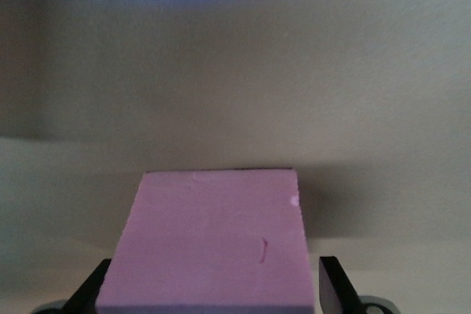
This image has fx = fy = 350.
From the tips of the fingers, how far is it to the purple block? Report lengths in centimeters. -> 6.1 centimetres
